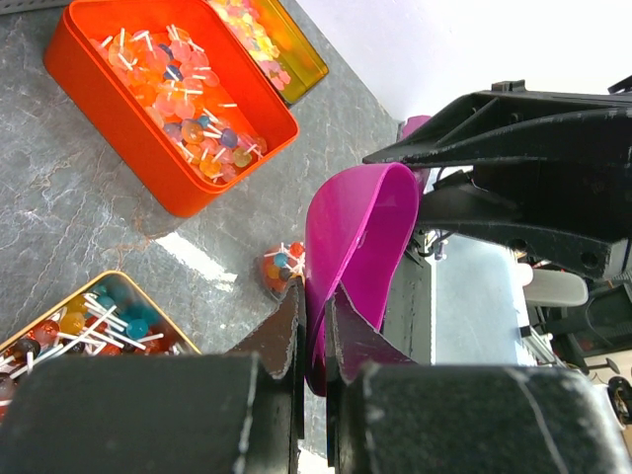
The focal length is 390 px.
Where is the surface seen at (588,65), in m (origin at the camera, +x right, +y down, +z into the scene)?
(0.533, -0.346, 0.767)

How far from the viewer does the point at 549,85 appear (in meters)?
0.808

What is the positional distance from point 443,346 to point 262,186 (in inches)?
15.81

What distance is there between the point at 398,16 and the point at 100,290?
28.86 inches

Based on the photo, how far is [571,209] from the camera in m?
0.193

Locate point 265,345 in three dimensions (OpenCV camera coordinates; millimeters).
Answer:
(-12, 23, 84)

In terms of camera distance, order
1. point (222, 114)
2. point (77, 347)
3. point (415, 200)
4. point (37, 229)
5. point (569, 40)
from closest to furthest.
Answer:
point (415, 200) → point (77, 347) → point (37, 229) → point (222, 114) → point (569, 40)

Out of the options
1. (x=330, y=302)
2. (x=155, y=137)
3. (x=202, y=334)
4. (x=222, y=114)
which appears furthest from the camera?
(x=222, y=114)

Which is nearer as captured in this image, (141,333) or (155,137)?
(141,333)

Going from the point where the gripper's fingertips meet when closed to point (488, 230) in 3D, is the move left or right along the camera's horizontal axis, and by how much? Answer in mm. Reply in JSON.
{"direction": "right", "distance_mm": 90}

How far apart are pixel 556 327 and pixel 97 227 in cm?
338.9

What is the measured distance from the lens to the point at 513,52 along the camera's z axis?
0.769 metres

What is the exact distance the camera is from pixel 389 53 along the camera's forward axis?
2.618 ft

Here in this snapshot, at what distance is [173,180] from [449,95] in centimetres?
71.5

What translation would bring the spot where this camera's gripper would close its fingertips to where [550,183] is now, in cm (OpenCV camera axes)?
(11.9, -4.7, 4.8)

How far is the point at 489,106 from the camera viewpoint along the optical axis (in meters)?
0.206

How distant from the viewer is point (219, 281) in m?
0.367

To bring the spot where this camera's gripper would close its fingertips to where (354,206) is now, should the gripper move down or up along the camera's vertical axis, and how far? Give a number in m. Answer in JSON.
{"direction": "up", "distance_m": 0.031}

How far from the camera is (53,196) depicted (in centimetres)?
28.7

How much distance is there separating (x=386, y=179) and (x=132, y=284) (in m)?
0.180

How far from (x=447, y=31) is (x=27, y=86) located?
719 mm

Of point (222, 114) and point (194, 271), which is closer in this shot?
point (194, 271)

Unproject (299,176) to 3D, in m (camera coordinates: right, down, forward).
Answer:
(-0.030, -0.084, 0.525)

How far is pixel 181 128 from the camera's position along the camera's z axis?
38.8cm

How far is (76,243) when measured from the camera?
0.286 meters

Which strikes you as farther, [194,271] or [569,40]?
[569,40]

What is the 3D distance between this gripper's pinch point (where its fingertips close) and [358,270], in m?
0.042
